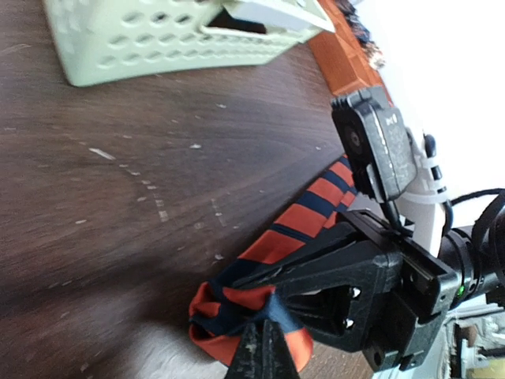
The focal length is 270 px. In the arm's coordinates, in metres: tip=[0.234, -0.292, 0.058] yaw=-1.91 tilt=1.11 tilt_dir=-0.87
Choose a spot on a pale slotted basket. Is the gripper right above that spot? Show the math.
Pale slotted basket: at (107, 39)
Spot straight below the gripper: (217, 328)
Offset right in the image ≈ -0.087 m
Offset up in the image ≈ 0.106 m
Image right, in the arm's axes = (cos(yaw), sin(yaw)) = (cos(-1.91), sin(-1.91)) = (-0.333, -0.943)
Image up, in the arm's axes = (-sin(yaw), cos(yaw)) = (0.943, -0.333)
Move = offset right · image right + offset up · image up = -0.087 · (-0.333, -0.943) + 0.106 · (0.943, -0.333) = (0.129, 0.047) m
Target = tip + move = (0.234, -0.292) + (0.129, 0.047) = (0.363, -0.245) m
Length of the move = √(0.129² + 0.047²) = 0.137 m
Lined up (within 0.02 m)? 0.137 ≥ 0.02, so no
